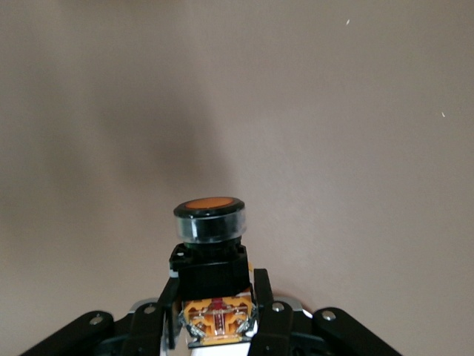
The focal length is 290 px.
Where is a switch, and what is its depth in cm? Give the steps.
Position in the image: (210, 239)
Opposite edges: (175, 275), (248, 267)
Apparent size = sqrt((248 - 175)**2 + (275 - 267)**2) = 73 px
Actual size ~ 3.3 cm
Distance from the camera = focal length * actual size / apparent size = 290 * 3.3 / 73 = 13.1 cm
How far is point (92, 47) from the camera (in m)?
0.352
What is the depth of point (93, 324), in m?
0.105
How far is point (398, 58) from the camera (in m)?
0.355
